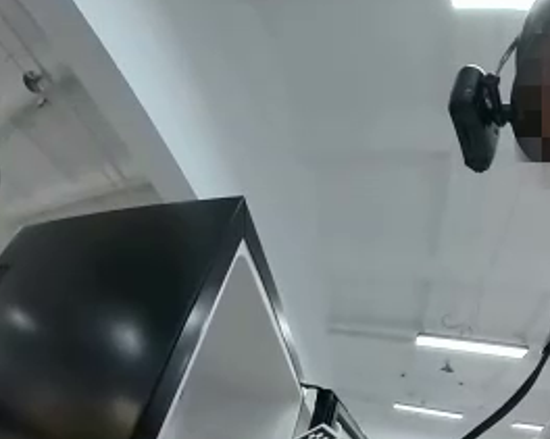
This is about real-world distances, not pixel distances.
Say how far point (107, 94) is from point (259, 292). Tell me briefly.
About 1.3 m apart.

What's the camera depth reading for point (438, 371)? Tell me briefly.
Somewhere near 4.6 m.

Depth check: is point (296, 317) in front of point (259, 292) from the camera's point of view? True or false?
False

Depth of point (30, 169) minus depth of point (107, 94)? Tell me briefly.
About 2.6 m further away.

Point (296, 317) to point (307, 102), how far? Tell me briefly.
2.0 m

what depth is point (307, 102) at
Answer in a sentence.
That's 2.7 m.

Would point (217, 292) be more than 0.3 m from the camera in this shot? True or false?
False

